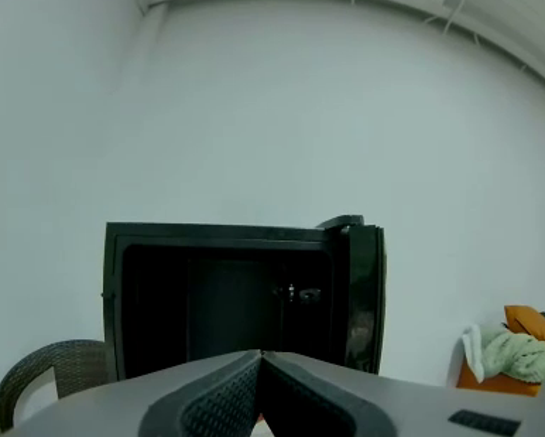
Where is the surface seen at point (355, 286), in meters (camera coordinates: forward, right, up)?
(0.258, 0.108, -0.085)

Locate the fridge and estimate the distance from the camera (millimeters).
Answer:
[228,299], 555 millimeters

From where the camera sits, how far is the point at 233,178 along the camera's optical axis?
86.4 cm

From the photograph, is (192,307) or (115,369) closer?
(115,369)

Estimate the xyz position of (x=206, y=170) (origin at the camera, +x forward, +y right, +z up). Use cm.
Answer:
(86.6, -27.1, 20.5)

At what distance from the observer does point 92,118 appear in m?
0.816

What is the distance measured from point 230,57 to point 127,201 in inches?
35.41

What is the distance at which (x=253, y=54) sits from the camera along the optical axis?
1011 mm

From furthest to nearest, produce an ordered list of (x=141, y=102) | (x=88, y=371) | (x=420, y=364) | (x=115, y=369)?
(x=141, y=102) → (x=420, y=364) → (x=88, y=371) → (x=115, y=369)

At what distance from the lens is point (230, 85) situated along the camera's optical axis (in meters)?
0.961

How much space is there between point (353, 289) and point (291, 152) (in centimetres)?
74.1

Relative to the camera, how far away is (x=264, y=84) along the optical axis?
0.968m

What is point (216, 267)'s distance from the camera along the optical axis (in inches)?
22.52

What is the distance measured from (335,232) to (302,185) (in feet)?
1.920

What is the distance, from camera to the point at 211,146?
2.918 ft

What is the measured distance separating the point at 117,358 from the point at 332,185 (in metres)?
0.874

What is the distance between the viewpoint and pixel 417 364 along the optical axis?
29.38 inches

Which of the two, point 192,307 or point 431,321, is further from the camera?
point 431,321
